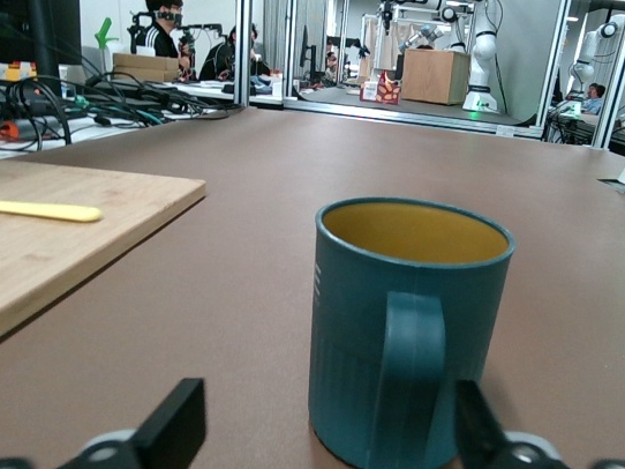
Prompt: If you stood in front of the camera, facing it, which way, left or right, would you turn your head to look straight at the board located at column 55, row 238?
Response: right

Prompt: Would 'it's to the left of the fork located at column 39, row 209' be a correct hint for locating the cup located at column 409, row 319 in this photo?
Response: no

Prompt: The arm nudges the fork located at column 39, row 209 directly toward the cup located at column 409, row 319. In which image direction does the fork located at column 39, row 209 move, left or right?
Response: right

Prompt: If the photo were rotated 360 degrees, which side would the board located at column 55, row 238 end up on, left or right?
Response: left

